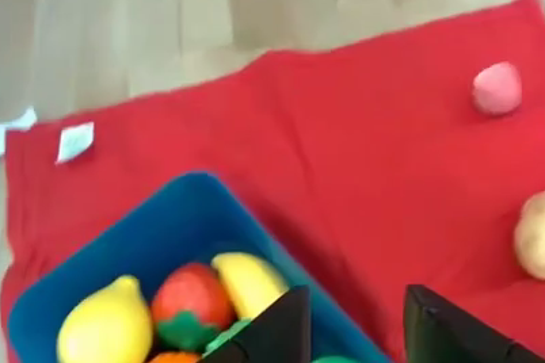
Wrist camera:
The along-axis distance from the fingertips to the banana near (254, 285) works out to 0.12 metres.
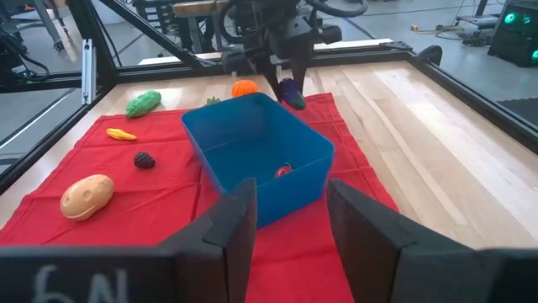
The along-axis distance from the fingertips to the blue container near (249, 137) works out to 0.32 metres.
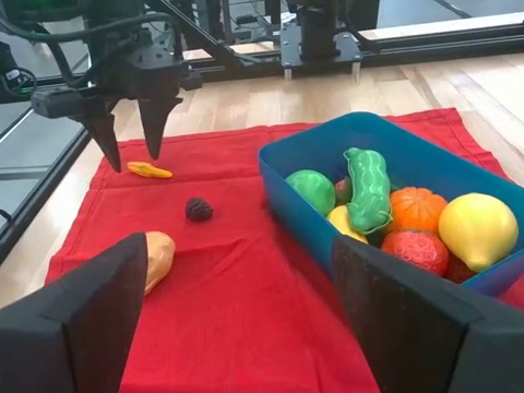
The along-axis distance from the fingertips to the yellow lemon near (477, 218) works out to 0.12 metres.
